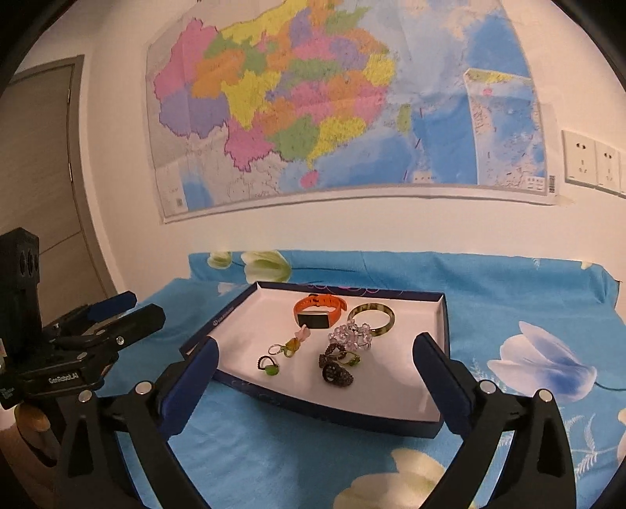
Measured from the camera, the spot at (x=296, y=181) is 40.3 centimeters away.
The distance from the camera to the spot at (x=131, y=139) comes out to 54.0 centimeters.
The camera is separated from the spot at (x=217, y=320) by 32.0 centimeters.
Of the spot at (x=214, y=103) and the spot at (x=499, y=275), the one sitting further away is the spot at (x=214, y=103).
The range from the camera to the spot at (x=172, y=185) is 53.8 centimeters.
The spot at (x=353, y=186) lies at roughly 36.8 centimeters from the camera.
